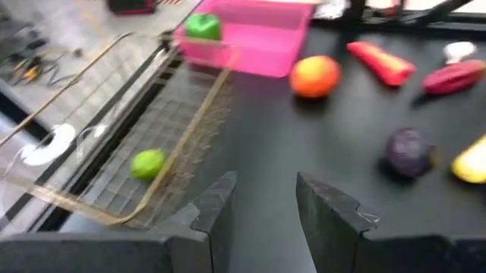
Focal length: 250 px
<question>How far laterally do the gripper fingers have to travel to be aligned with the red pepper at (392, 68)?</question>
<answer>Right: 10.1 inches.</answer>
<question>Is the green lime left or right of the gripper, and by how much?</question>
<answer>Left: 6.0 inches.</answer>
<question>how far do I still have to push forward to be even with the green lime</question>
<answer>8.8 inches.</answer>
